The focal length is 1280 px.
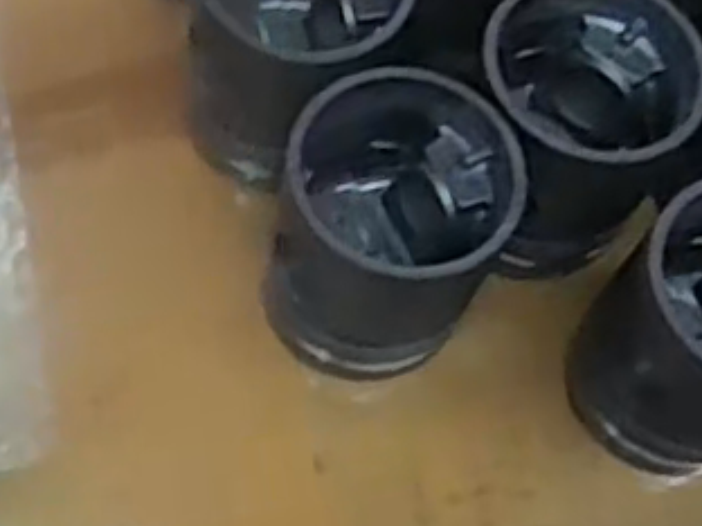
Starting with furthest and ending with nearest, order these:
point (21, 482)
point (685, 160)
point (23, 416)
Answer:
1. point (685, 160)
2. point (21, 482)
3. point (23, 416)

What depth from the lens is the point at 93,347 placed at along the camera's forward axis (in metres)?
0.560

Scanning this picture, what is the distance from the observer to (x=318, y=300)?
53.5 cm

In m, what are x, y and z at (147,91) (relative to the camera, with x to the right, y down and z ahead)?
(-0.102, -0.087, 0.639)

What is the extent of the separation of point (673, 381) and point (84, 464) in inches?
9.61

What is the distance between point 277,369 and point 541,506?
0.425ft

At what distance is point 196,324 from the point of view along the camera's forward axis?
1.890ft

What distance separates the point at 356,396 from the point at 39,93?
22.0cm

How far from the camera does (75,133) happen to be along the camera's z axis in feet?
1.997

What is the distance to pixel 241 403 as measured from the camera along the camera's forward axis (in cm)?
56.1

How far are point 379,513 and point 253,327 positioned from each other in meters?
0.102

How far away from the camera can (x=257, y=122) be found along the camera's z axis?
574 millimetres

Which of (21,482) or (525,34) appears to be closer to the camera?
(21,482)

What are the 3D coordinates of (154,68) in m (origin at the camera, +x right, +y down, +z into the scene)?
(-0.101, -0.100, 0.653)

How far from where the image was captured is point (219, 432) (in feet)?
1.810

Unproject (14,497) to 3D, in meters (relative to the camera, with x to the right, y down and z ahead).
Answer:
(-0.139, 0.098, 0.516)

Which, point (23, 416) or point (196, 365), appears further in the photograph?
point (196, 365)

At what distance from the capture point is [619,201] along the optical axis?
588 mm

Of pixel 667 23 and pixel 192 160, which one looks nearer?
pixel 667 23

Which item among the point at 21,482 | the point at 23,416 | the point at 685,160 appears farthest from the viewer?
the point at 685,160

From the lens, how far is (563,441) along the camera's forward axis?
0.579m

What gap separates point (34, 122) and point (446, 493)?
0.859ft

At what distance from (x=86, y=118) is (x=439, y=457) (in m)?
0.237
